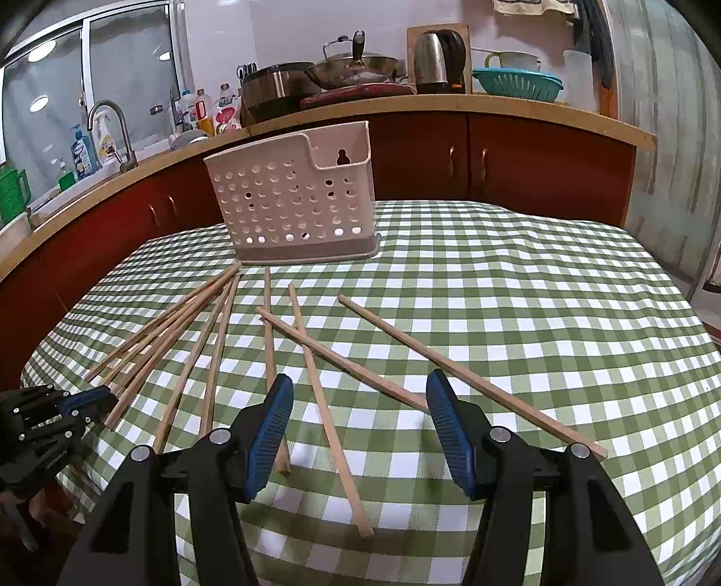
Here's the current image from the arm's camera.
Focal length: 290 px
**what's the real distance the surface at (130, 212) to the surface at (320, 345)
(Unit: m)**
They're about 0.749 m apart.

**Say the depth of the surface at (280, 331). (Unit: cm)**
About 23.7 cm from the camera.

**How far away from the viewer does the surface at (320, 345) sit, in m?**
Depth: 0.212 m.

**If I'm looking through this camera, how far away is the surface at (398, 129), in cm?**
59.5 cm, roughly.

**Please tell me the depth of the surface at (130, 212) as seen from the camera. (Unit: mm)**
Maybe 582 mm.

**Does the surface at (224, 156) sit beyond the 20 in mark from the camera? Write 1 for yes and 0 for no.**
0

